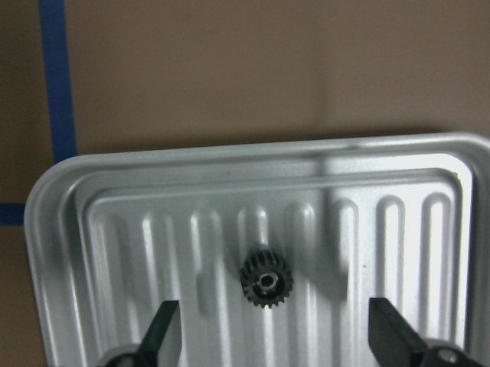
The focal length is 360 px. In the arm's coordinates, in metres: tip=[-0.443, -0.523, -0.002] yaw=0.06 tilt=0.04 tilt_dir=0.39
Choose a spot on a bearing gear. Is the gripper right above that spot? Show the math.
Bearing gear: pixel (266, 281)
Going straight down, the gripper lands at: (271, 306)
Error right in the picture ≈ -0.003 m
Error up in the picture ≈ 0.015 m
Picture right, in the arm's axes = (cos(yaw), sin(yaw)) = (cos(0.06), sin(0.06)) = (0.998, 0.060)
Picture up, in the arm's axes = (-sin(yaw), cos(yaw)) = (-0.060, 0.998)
Move = error right × picture right + error up × picture up = -0.003 × (0.998, 0.060) + 0.015 × (-0.060, 0.998) = (-0.004, 0.015) m
Target = tip + move = (-0.443, -0.523) + (-0.004, 0.015) = (-0.447, -0.508) m
Length of the move = √((-0.004)² + 0.015²) = 0.016 m
Lined up (within 0.02 m)? 0.016 < 0.02, so yes
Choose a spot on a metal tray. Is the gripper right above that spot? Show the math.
Metal tray: pixel (47, 229)
Going straight down, the gripper lands at: (271, 306)
Error right in the picture ≈ -0.096 m
Error up in the picture ≈ 0.040 m
Picture right, in the arm's axes = (cos(yaw), sin(yaw)) = (cos(0.06), sin(0.06)) = (0.998, 0.060)
Picture up, in the arm's axes = (-sin(yaw), cos(yaw)) = (-0.060, 0.998)
Move = error right × picture right + error up × picture up = -0.096 × (0.998, 0.060) + 0.040 × (-0.060, 0.998) = (-0.098, 0.034) m
Target = tip + move = (-0.443, -0.523) + (-0.098, 0.034) = (-0.541, -0.489) m
Length of the move = √((-0.098)² + 0.034²) = 0.104 m
Lined up (within 0.02 m)? 0.104 ≥ 0.02, so no
